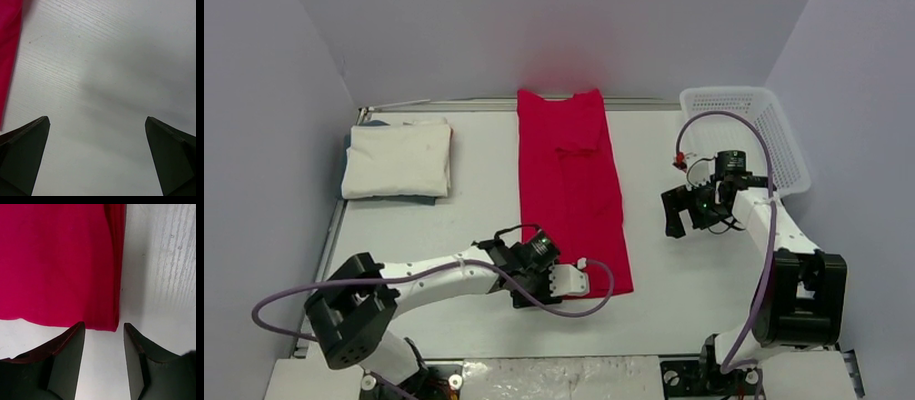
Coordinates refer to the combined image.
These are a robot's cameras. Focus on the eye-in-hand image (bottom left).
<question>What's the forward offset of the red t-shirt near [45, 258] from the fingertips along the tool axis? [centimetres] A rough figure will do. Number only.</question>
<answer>4</answer>
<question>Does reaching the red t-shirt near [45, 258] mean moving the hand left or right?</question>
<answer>left</answer>
